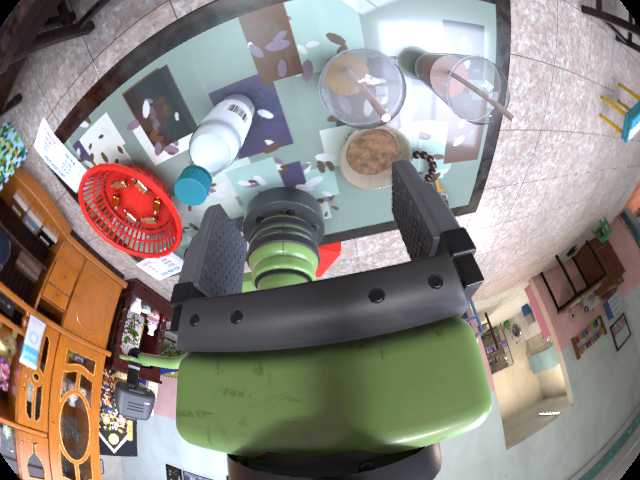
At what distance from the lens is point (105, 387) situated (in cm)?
101.5

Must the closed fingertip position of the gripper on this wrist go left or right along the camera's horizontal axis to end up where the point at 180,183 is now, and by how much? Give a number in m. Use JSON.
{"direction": "left", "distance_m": 0.113}

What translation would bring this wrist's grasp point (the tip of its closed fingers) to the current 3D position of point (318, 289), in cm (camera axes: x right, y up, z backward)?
(0.5, -3.4, 6.3)

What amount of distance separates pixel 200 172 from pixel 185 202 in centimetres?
3.1

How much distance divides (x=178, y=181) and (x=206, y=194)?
1.11 inches

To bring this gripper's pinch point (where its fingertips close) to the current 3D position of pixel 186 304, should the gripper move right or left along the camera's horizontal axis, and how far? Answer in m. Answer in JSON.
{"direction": "left", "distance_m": 0.044}

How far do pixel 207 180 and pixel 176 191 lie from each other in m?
0.030

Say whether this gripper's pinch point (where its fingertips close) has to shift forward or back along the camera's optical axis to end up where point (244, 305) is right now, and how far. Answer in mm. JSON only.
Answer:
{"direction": "back", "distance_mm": 61}

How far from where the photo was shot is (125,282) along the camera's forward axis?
1.408 metres

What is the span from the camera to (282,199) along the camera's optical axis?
16.77 inches

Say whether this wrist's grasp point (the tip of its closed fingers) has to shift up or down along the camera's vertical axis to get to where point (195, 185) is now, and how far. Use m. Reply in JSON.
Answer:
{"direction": "up", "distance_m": 0.027}

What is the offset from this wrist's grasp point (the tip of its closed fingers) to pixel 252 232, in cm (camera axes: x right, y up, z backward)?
(-12.4, -0.5, -30.3)

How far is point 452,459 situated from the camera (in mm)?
1481

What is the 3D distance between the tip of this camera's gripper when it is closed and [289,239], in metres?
0.265

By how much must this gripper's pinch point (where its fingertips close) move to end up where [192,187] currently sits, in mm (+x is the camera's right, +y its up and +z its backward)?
(-103, 26, -44)

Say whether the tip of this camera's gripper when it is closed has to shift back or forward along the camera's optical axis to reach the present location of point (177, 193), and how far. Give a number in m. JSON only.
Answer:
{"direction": "forward", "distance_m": 0.046}

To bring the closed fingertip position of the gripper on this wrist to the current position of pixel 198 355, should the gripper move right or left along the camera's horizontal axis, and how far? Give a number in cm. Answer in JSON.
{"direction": "left", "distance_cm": 3.4}

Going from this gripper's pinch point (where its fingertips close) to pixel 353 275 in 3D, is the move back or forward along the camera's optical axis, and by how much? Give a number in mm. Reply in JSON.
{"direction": "back", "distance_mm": 62}

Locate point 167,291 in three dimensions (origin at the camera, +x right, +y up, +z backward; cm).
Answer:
(-132.4, -44.7, -167.7)

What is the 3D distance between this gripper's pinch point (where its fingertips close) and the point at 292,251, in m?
0.265
